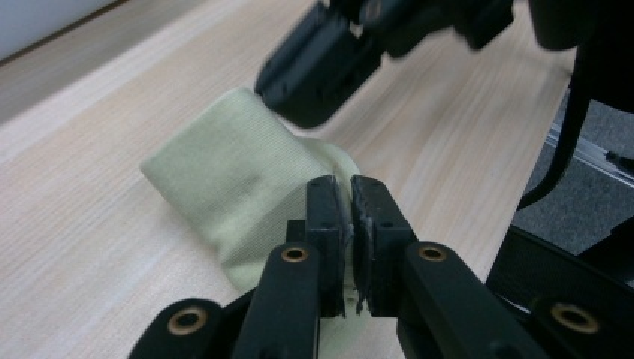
How far off is the cloth seen at (239, 165) from whoever took this picture? Use a full sentence. Answer: The camera is separated from the cloth seen at (239, 165) by 9.2 cm.
Estimate the distance from the camera to the point at (130, 287). Use a full sentence. Answer: The camera sees the point at (130, 287) at a depth of 12.0 cm.
In this picture, how far from the camera is the point at (609, 123)? Use a full sentence. Answer: The point at (609, 123) lies at roughly 108.8 cm from the camera.
From the viewpoint of this shot, is the point at (100, 316) under 6 cm away? Return a boolean. Answer: False
how far away is the point at (223, 124) from the camera in this shot
Use a full sentence. Answer: The distance from the camera to the point at (223, 124) comes out to 9.3 cm.
What's nearer the camera in this picture, the point at (120, 283) or the point at (583, 296)? Use a full sentence. Answer: The nearer to the camera, of the point at (120, 283) and the point at (583, 296), is the point at (120, 283).
Guess how far the point at (311, 322) is from the lens. Use a full sentence. Answer: The range from the camera to the point at (311, 322) is 4.9 cm.
